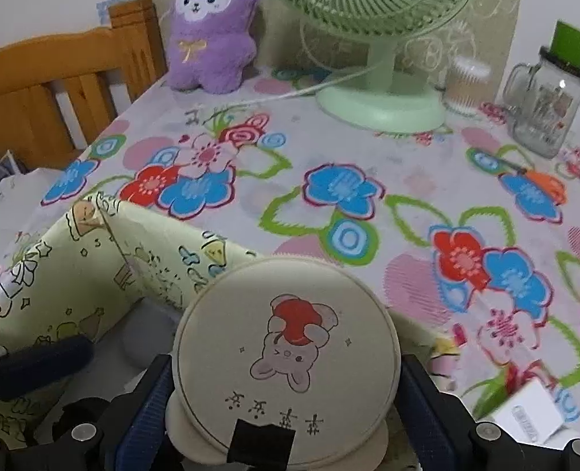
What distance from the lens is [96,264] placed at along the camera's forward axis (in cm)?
18.1

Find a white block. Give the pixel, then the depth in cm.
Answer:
(530,411), 15.3 cm

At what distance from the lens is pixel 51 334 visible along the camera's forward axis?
0.518 feet

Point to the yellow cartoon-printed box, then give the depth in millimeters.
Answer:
(82, 254), 171 millimeters

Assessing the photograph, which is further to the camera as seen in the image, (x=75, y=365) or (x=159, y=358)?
(x=75, y=365)

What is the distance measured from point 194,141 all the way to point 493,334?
346 mm

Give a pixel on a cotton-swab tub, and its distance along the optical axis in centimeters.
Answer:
(466, 86), 40.9 centimeters

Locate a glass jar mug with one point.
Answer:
[543,105]

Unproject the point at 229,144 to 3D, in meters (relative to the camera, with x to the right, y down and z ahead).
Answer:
(-0.065, -0.099, 0.369)

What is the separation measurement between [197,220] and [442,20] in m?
0.29

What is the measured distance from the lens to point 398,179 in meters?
0.33

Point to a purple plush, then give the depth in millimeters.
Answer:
(212, 27), 400 millimeters

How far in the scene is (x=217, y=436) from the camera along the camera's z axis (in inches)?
3.37

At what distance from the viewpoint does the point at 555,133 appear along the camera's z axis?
0.35 m

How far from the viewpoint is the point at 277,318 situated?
0.361 ft

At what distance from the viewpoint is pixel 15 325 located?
13.5 centimetres

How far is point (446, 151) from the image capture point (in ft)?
1.20

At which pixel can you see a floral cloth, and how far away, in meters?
(346,196), 0.308 meters

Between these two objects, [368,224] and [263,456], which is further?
[368,224]

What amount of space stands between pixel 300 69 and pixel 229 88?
0.431 feet

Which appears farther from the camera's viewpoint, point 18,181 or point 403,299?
point 18,181

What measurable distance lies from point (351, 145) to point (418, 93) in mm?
152

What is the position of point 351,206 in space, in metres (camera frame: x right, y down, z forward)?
(0.052, -0.025, 0.301)
